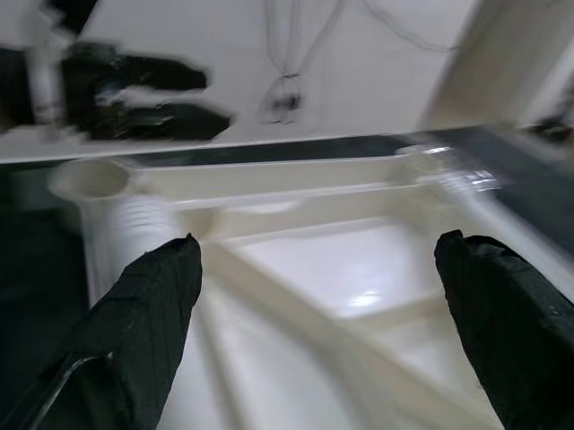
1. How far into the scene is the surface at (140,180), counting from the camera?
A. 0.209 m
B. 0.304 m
B
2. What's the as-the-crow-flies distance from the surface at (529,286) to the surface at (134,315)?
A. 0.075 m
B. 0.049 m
A
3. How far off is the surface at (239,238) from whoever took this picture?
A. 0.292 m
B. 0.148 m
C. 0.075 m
A
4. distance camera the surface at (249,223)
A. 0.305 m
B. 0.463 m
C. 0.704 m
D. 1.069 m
A
